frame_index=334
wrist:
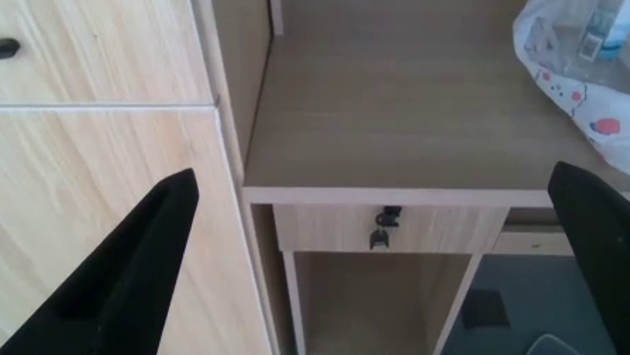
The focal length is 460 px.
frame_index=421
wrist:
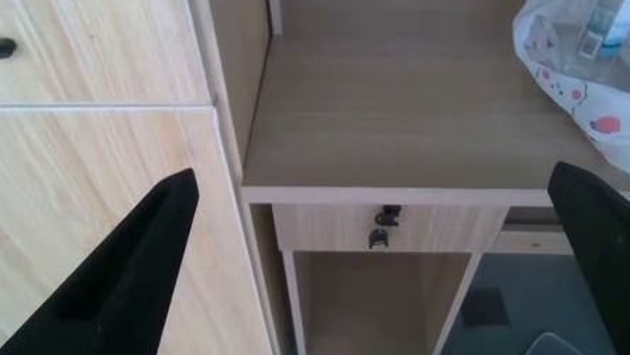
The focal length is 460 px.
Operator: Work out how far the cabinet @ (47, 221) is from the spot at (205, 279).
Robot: 22.0 cm
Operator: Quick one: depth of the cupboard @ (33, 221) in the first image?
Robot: 58.4 cm
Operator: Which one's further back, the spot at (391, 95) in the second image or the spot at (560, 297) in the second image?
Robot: the spot at (560, 297) in the second image
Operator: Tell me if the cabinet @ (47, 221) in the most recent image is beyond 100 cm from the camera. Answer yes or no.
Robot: no
